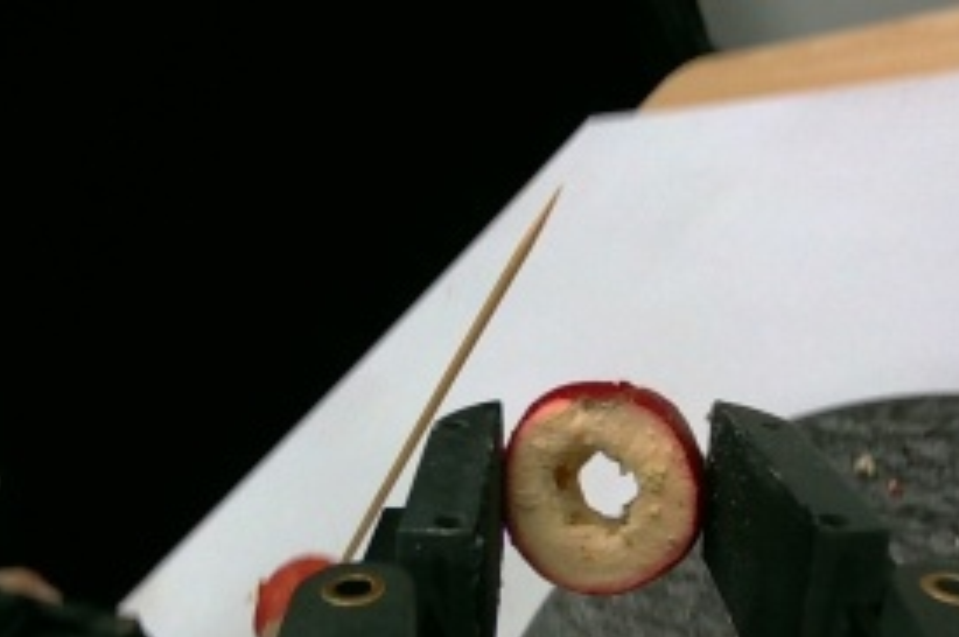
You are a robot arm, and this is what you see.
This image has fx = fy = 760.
- Quick check: the red-skinned fruit slice at (596, 551) wider than 0.42 inches? (yes/no)
- Yes
- What's the length of the vector from the red-skinned fruit slice at (596, 551) to the thin wooden skewer at (533, 232)?
- Around 16.9 inches
